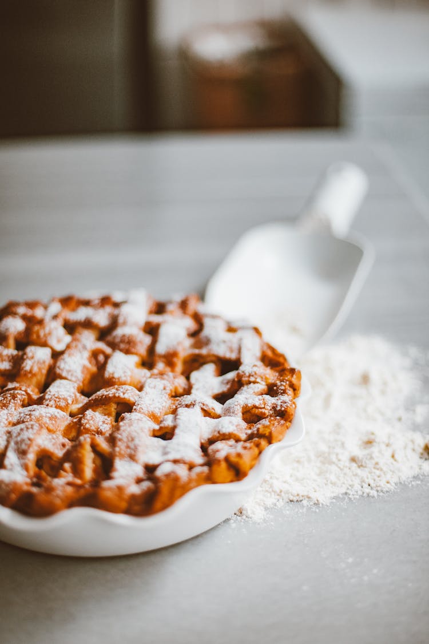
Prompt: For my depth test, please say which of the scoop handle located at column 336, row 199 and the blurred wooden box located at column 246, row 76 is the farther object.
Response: the blurred wooden box

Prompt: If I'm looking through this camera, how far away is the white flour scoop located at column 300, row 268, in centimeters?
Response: 92.0 cm

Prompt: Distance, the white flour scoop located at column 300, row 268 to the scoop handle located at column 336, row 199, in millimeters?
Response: 86 mm

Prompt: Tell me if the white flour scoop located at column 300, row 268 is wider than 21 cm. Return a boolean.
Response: false

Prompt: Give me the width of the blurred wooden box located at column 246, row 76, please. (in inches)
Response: 8.2 in

